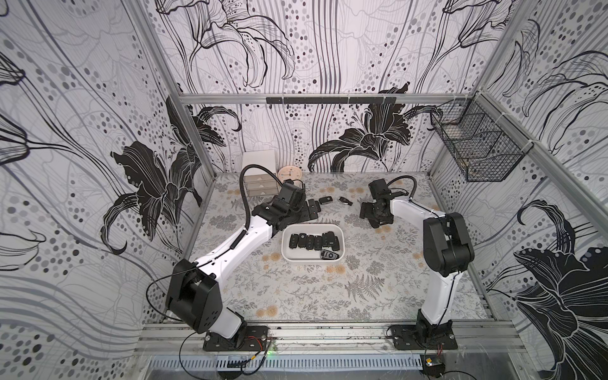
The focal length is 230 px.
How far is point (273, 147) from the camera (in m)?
1.15
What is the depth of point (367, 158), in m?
1.20
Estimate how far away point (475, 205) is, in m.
0.96
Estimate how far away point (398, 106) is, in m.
0.99
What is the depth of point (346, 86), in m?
0.92
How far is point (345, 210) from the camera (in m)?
1.10
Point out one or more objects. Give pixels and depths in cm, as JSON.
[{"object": "black silver mercedes key", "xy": [343, 199], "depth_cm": 110.7}, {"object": "silver black bmw key", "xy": [325, 254], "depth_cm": 92.7}, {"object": "black car key", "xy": [318, 241], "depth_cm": 96.0}, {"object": "black car key front", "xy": [309, 239], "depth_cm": 96.8}, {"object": "white storage tray", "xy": [299, 254], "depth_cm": 94.3}, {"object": "black car key audi", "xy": [328, 237], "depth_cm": 96.7}]
